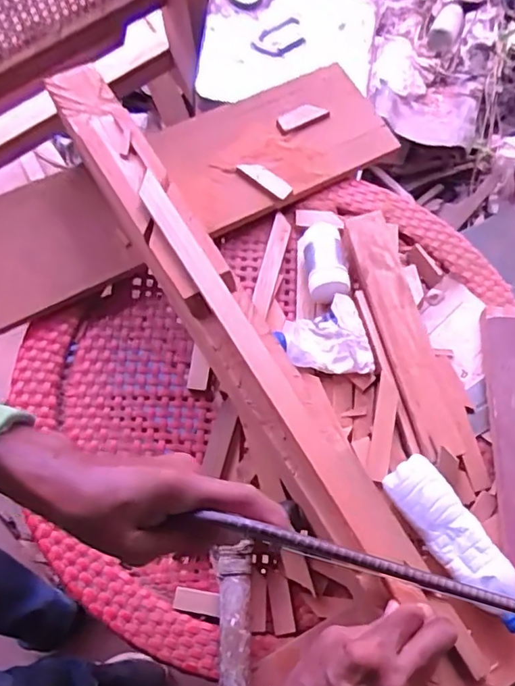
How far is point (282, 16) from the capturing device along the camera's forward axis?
883 millimetres

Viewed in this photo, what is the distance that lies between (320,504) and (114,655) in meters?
0.96

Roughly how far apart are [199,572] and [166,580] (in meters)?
0.03

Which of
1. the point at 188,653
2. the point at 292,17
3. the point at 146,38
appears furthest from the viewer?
the point at 146,38

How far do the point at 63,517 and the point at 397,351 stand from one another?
14.57 inches

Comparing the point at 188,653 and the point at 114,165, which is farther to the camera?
the point at 114,165

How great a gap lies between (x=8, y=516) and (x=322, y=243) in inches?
39.55

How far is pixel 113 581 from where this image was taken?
52.8 centimetres

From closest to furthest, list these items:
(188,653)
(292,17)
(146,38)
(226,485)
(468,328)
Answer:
(226,485), (188,653), (468,328), (292,17), (146,38)

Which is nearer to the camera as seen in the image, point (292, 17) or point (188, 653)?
point (188, 653)

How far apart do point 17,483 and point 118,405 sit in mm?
256

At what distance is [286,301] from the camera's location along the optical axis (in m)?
0.67

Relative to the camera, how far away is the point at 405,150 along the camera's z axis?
146.1 cm

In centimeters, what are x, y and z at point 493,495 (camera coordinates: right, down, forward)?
(25.9, 16.8, 54.2)

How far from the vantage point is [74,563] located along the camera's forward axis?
53.8cm

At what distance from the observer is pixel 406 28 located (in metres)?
1.50

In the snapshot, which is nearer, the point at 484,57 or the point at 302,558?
the point at 302,558

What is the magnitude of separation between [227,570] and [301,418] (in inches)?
6.82

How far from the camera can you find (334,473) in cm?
44.5

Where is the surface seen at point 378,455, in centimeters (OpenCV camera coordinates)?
(13.2, 12.5, 56.7)

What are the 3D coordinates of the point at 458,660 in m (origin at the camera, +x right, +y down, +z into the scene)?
(0.160, 0.254, 0.370)

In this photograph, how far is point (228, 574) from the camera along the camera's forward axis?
0.49m

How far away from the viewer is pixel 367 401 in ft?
1.95
